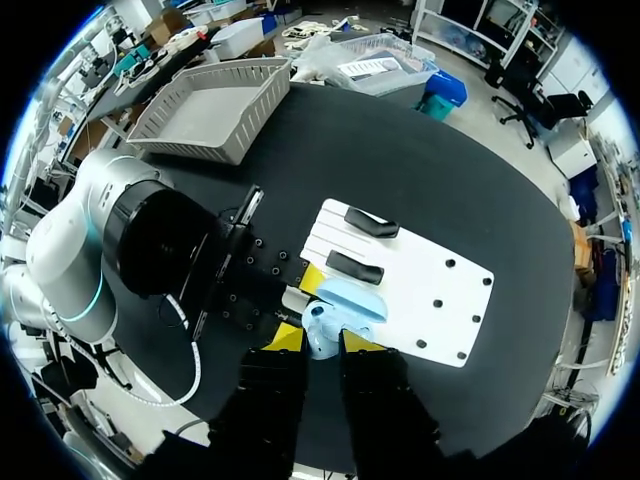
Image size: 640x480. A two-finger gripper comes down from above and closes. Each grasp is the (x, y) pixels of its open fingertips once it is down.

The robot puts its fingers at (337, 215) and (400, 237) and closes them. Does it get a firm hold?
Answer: Yes

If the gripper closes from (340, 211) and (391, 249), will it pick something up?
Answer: Yes

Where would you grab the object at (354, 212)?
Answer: [[363, 241], [374, 213]]

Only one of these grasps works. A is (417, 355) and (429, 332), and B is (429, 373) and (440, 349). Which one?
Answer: A

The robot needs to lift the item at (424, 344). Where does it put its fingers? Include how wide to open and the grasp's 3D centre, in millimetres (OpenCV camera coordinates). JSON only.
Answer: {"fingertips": [[417, 354], [426, 333]], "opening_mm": 33, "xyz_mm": [136, 128, 250]}

